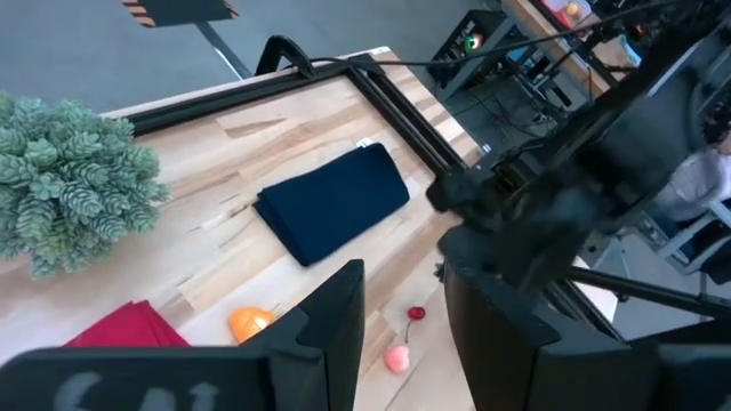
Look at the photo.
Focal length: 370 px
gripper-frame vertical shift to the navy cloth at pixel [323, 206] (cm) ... 12.1 down
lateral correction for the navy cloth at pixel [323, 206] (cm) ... 7.6 left
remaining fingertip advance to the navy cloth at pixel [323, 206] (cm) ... 40.3
